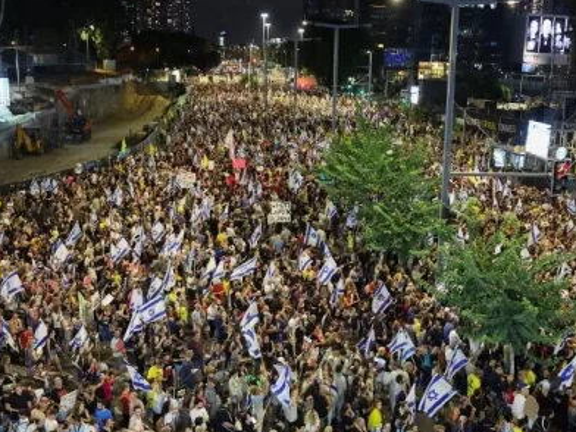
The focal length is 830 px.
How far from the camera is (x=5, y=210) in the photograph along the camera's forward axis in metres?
26.7

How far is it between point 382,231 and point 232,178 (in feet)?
38.2

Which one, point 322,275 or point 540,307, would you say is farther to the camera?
point 322,275

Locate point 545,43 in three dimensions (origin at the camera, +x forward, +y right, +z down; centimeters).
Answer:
(4233, 1327, -888)

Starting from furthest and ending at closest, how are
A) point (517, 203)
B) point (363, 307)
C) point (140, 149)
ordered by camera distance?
1. point (140, 149)
2. point (517, 203)
3. point (363, 307)

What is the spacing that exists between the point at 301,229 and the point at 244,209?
2.62m

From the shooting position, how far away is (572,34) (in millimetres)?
65569

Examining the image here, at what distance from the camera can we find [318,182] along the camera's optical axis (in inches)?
1214

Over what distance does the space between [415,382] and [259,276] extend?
21.9ft

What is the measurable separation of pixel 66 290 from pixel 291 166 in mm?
17654

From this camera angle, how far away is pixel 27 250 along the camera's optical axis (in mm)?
21624

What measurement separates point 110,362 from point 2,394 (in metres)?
3.20

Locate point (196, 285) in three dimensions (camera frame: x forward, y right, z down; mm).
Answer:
(19798, -2184, 1668)

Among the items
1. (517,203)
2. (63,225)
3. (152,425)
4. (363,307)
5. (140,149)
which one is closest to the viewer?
(152,425)

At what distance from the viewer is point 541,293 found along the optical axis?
47.8ft

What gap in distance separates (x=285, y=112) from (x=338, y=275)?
44.5 m

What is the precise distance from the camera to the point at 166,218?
83.1ft

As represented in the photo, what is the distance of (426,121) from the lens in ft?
202

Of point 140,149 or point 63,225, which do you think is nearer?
point 63,225

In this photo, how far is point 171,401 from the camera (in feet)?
42.9

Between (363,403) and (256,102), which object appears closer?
(363,403)

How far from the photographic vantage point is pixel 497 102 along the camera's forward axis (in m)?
67.6

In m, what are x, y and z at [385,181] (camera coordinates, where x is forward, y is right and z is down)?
(24.13, 2.86, -1.01)
